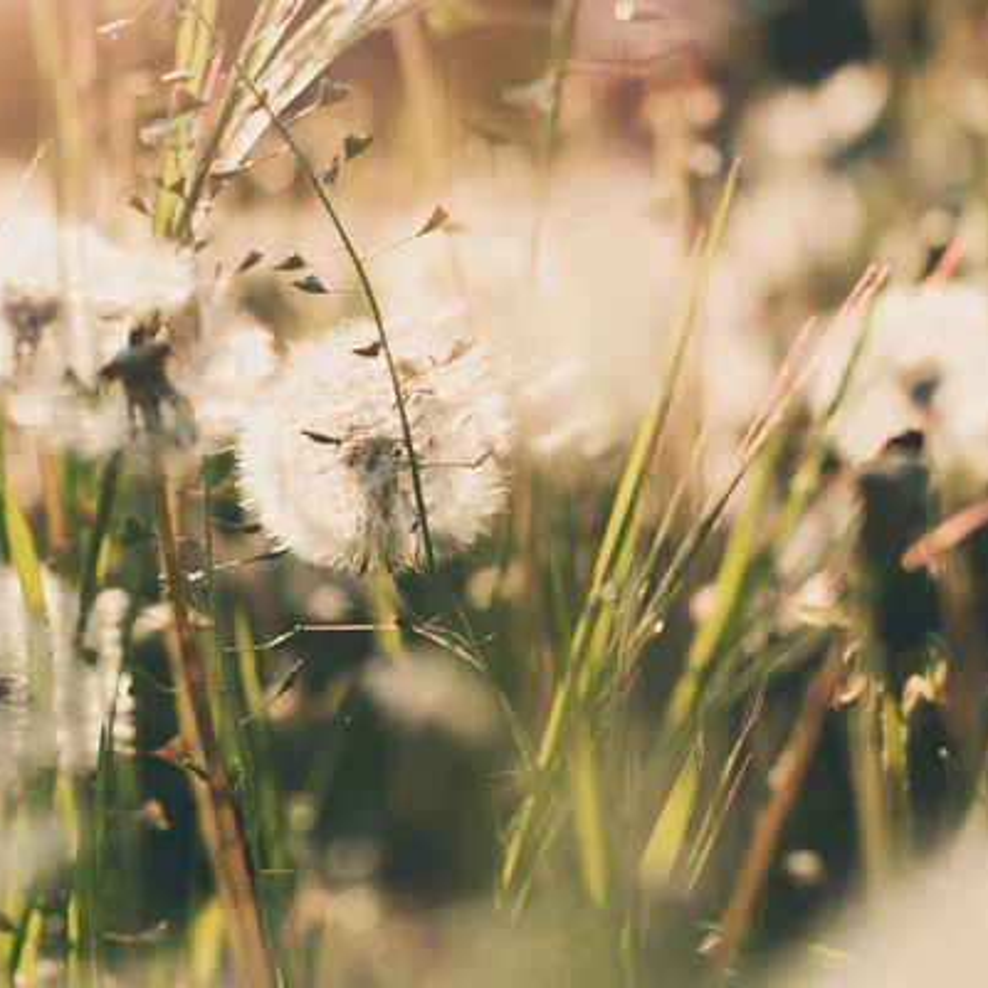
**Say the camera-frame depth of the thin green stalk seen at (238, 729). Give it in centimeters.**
36.9cm

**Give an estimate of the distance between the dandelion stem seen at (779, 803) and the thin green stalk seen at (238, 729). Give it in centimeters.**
9.0cm

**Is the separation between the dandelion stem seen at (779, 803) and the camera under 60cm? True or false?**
True

